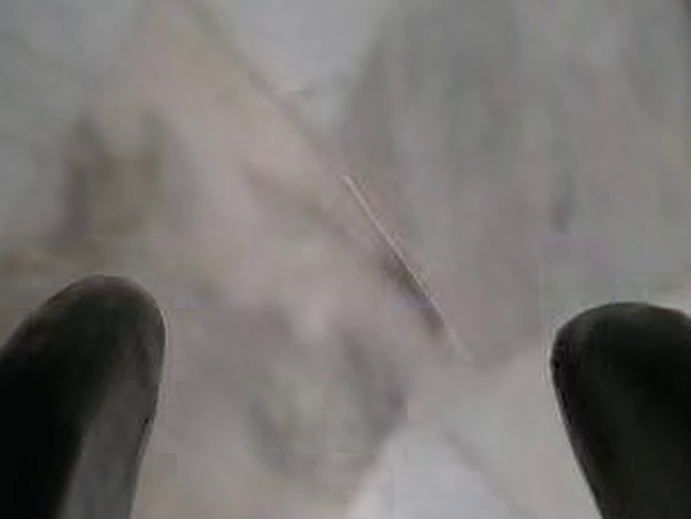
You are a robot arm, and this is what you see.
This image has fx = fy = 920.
From where this photo was taken, how far away is point <109, 48>? (Unit: inches) Just the number.
=> 26.6
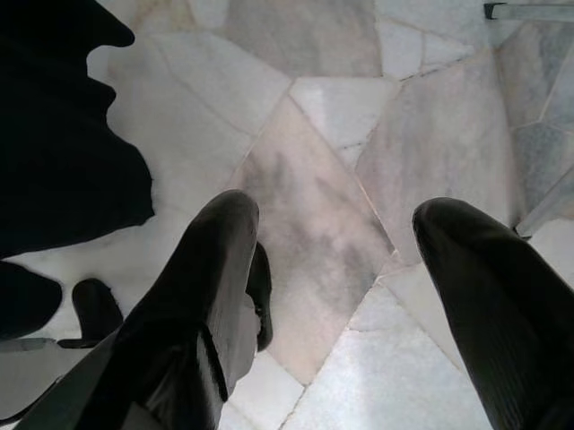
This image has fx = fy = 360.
From where this photo was taken, how far away is point <222, 41>? (Unit: inches) Just the number.
=> 25.2
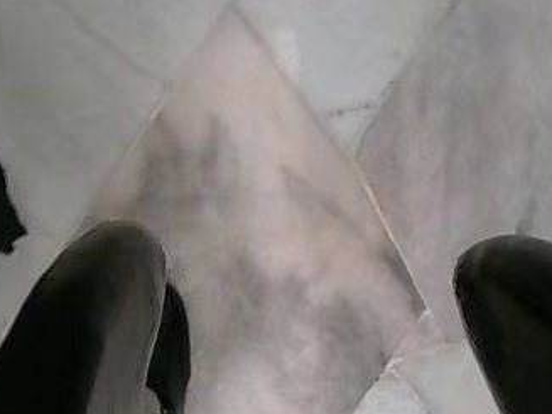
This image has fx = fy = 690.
From where this photo was taken, how far away is point <507, 66>? (Unit: inches) Just the number.
=> 25.3
